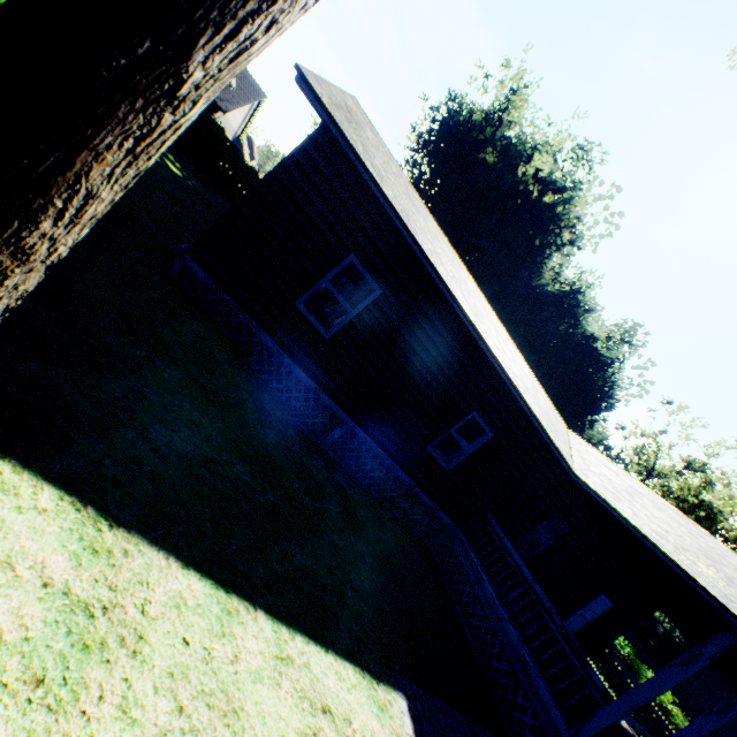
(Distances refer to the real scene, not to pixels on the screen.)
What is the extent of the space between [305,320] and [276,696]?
604 cm

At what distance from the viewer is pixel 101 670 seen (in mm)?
2572

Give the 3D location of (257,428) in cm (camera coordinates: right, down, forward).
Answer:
(-210, 114, 696)

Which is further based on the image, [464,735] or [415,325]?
[415,325]

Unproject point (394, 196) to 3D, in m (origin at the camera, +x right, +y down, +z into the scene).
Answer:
(0.48, -3.20, 6.84)

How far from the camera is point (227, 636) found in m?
3.55

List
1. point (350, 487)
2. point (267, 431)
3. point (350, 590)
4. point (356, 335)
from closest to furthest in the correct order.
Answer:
point (350, 590) → point (267, 431) → point (356, 335) → point (350, 487)

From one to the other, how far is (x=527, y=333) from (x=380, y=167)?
1428 inches

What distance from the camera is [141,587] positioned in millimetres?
3184

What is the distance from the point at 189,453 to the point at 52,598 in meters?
2.35

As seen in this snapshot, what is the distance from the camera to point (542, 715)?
6.89 meters

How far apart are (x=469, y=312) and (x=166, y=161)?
12.7 meters

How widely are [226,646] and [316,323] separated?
578 cm

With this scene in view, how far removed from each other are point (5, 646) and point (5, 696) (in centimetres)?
26

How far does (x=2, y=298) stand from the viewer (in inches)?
85.7

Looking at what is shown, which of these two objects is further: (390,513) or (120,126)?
(390,513)

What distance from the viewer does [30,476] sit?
10.0 feet

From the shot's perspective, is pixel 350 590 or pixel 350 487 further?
pixel 350 487

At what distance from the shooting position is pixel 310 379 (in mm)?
8320

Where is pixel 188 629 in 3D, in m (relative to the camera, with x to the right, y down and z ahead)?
(-1.60, 2.32, 3.28)

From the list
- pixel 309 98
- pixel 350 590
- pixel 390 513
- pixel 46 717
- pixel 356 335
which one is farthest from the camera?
pixel 390 513

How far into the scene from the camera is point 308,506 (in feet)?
21.7

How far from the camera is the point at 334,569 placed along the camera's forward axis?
5.92m
